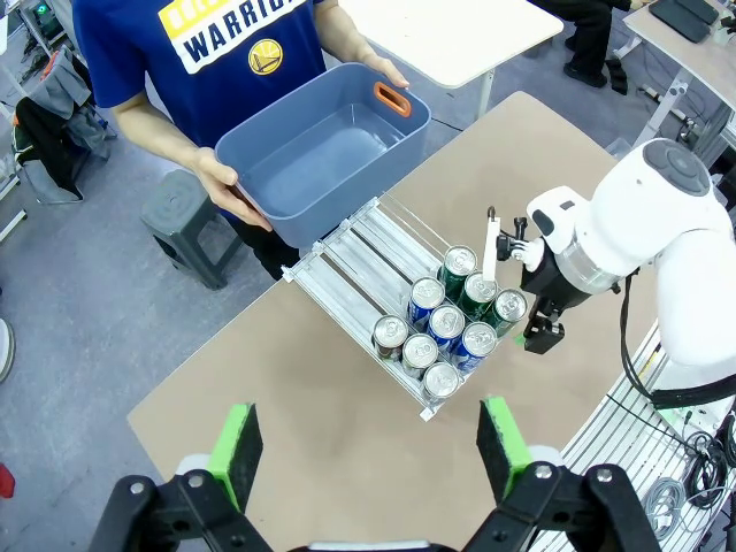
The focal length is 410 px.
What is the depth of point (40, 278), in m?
1.824
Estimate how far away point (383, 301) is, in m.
0.753
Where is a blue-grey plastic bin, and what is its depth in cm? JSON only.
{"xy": [340, 138], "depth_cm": 65.6}
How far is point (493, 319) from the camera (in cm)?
61.4
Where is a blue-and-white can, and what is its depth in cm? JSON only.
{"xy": [478, 342], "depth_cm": 57.8}
